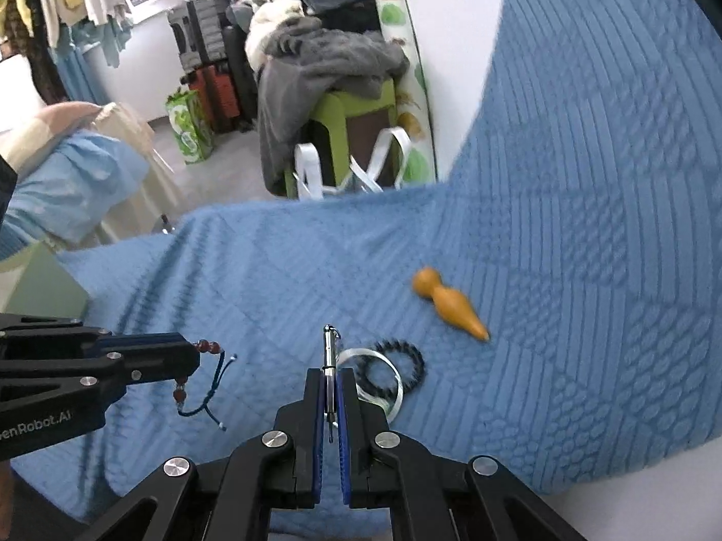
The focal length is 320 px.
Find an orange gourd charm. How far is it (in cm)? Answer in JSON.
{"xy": [452, 304], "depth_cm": 25.1}
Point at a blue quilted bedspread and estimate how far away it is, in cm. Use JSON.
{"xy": [585, 214], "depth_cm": 14.5}
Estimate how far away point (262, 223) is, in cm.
36.3
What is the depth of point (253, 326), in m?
0.280
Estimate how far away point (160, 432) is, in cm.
22.2
